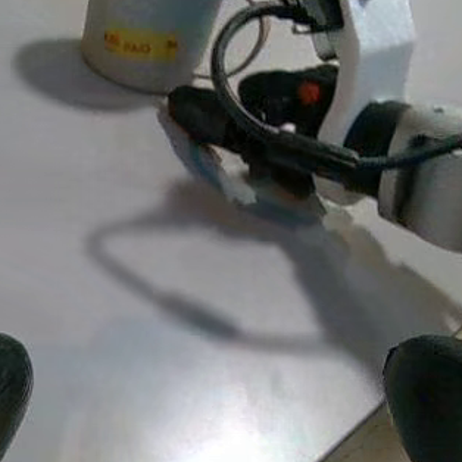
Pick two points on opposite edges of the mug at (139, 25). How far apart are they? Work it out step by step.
Real size ≈ 7.3 cm
Edge pixels: (84, 25), (214, 25)
Size in the image = 214 − 84 = 130 px
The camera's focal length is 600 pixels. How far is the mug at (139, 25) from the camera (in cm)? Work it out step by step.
Depth = focal length × real size ÷ size in the image = 600 × 7.3 ÷ 130 = 33.7 cm
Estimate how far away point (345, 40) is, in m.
0.26
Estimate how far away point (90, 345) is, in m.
0.23
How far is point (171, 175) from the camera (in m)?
0.30
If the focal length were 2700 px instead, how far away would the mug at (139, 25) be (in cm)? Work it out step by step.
Depth = focal length × real size ÷ size in the image = 2700 × 7.3 ÷ 130 = 151.6 cm
